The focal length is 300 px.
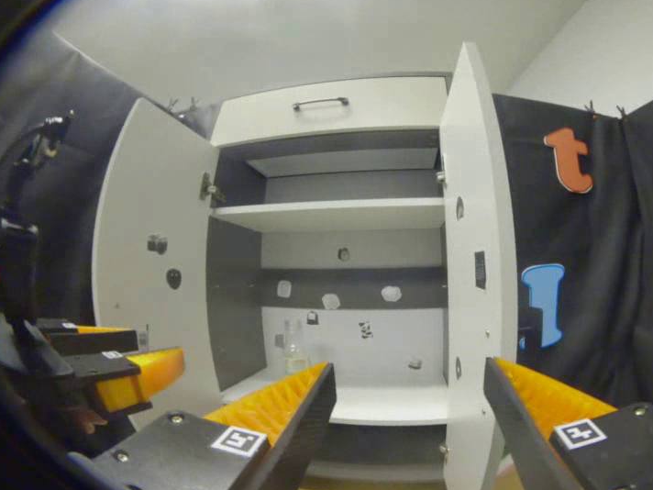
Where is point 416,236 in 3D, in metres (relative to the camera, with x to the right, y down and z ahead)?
(0.244, -0.027, 0.768)

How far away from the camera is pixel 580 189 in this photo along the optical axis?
711 millimetres

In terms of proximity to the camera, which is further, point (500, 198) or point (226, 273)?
point (226, 273)

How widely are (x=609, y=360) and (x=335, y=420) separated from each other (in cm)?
99.7

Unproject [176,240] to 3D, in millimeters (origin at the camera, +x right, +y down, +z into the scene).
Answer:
(-287, -8, 504)

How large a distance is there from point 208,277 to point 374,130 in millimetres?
491

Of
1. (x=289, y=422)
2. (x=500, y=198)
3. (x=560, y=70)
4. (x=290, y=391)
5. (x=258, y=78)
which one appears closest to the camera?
(x=289, y=422)

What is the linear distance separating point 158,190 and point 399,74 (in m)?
0.561

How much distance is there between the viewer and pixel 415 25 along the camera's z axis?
153.9 centimetres

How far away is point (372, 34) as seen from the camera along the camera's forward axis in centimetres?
169.3

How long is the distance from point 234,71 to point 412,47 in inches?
60.49

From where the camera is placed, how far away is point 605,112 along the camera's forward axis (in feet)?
2.712

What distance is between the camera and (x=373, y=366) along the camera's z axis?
0.756 meters

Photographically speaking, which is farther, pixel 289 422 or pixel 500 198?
pixel 500 198

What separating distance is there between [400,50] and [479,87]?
230.9 centimetres

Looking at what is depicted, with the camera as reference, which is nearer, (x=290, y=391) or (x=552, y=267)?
(x=290, y=391)

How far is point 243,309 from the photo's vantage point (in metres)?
0.743

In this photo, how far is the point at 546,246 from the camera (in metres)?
0.736

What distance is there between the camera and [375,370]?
2.470ft

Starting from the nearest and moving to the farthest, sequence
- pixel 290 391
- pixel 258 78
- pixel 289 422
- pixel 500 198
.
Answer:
pixel 289 422, pixel 290 391, pixel 500 198, pixel 258 78

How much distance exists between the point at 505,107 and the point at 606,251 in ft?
2.354

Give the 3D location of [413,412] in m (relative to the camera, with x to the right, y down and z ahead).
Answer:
(0.155, 0.398, 0.500)

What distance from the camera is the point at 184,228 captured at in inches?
20.76
